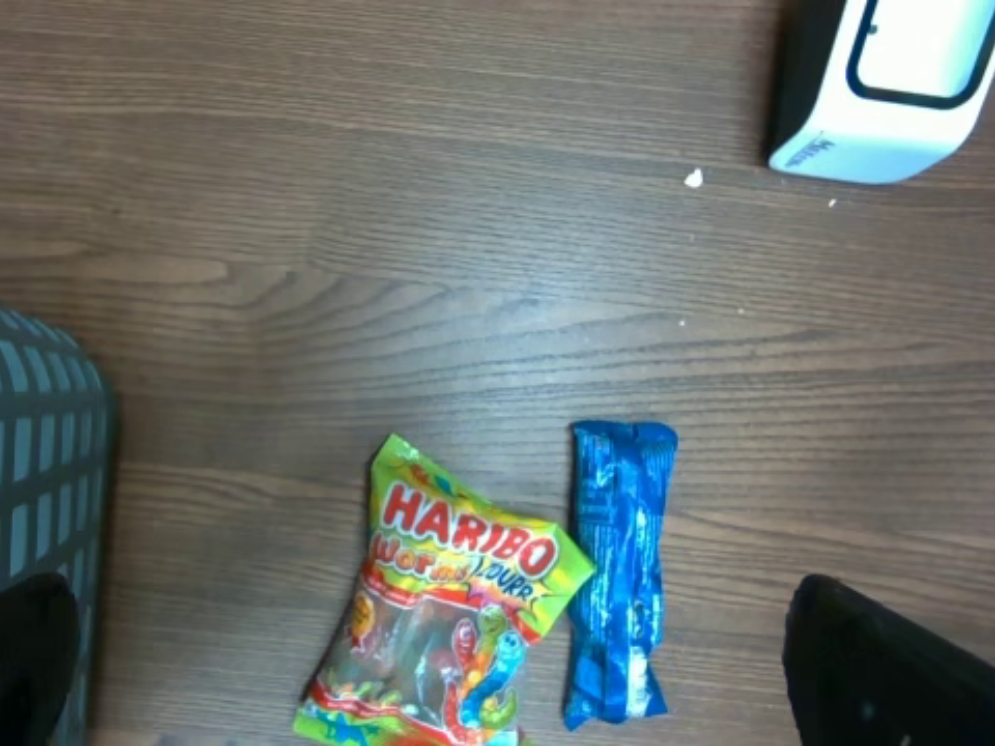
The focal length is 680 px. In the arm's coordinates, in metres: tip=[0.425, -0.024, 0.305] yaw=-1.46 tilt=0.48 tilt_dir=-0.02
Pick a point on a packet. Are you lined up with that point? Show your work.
Packet: pixel (475, 570)
Going straight down, the gripper lands at: (383, 441)
Error right in the image ≈ 0.052 m
Error up in the image ≈ -0.068 m
Image right, in the arm's axes = (cos(yaw), sin(yaw)) = (cos(-1.46), sin(-1.46)) = (0.111, -0.994)
Image up, in the arm's axes = (-sin(yaw), cos(yaw)) = (0.994, 0.111)
Move = error right * image right + error up * image up = 0.052 * (0.111, -0.994) + (-0.068) * (0.994, 0.111) = (-0.062, -0.059) m
Target = tip + move = (0.425, -0.024) + (-0.062, -0.059) = (0.363, -0.083) m
Length of the move = sqrt((-0.062)^2 + (-0.059)^2) = 0.086 m
Lined up (within 0.02 m)? 0.086 >= 0.02, so no
